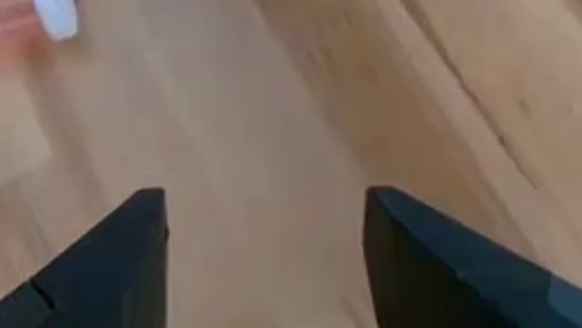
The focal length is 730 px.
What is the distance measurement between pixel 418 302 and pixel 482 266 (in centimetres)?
1.1

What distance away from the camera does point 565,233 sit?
24.1 cm

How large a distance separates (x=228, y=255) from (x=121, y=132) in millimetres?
56

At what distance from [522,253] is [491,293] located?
173 mm

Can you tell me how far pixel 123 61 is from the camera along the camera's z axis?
25.3 centimetres

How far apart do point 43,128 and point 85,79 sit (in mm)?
23

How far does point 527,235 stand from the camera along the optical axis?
241 millimetres

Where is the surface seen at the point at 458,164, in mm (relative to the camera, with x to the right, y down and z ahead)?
(54, -1, 245)

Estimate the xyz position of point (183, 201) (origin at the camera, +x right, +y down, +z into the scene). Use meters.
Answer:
(-0.036, 0.012, 0.243)

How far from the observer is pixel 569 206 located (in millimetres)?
243

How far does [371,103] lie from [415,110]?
0.015m

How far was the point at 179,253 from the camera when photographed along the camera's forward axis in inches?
9.41

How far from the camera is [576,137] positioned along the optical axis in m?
0.248

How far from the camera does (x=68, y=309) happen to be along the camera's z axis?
68 mm

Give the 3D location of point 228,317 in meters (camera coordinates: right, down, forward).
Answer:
(-0.020, 0.048, 0.235)

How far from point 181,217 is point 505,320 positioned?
18.0cm

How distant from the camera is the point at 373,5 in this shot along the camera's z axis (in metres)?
0.258

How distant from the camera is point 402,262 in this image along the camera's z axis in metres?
0.093
